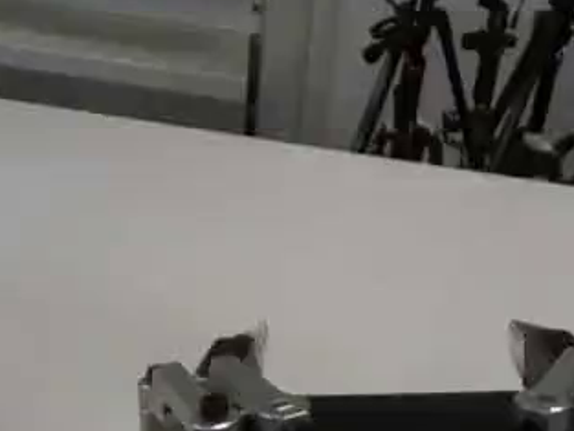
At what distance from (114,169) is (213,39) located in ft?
2.82

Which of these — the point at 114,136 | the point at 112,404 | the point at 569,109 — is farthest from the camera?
the point at 569,109

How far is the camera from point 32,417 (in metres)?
0.28

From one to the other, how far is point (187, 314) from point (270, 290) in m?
0.06

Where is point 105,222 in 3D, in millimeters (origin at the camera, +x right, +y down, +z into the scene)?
(-125, 5, 450)

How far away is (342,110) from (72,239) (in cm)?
121.1

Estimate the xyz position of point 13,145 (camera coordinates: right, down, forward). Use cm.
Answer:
(-23.2, -6.0, 56.4)

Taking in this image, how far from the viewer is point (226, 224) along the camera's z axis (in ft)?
1.51

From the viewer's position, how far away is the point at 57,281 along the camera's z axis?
38.2cm

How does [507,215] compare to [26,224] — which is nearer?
[26,224]

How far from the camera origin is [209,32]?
1.37 m

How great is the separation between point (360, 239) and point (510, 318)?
128 mm

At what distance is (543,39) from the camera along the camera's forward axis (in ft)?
3.48

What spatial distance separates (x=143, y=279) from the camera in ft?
1.28

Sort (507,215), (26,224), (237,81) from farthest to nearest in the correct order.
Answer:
(237,81) > (507,215) > (26,224)

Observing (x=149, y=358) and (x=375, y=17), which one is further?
(x=375, y=17)

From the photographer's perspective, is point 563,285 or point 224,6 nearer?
point 563,285

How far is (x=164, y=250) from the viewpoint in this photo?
1.381ft

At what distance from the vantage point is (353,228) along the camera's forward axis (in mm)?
471

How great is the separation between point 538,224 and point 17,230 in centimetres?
39.9

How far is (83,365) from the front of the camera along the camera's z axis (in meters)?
0.32

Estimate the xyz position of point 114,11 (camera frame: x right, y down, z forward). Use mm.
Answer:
(-386, -464, 1454)

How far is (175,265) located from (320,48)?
1200 millimetres
